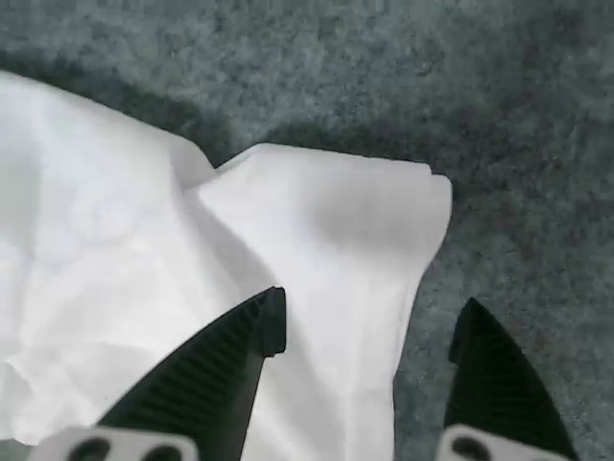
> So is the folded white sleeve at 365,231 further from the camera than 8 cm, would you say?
Yes
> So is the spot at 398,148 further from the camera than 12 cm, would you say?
Yes
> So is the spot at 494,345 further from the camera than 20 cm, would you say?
No
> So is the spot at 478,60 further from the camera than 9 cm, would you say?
Yes
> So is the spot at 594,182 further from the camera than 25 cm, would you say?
No
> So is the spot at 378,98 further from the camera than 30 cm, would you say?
No
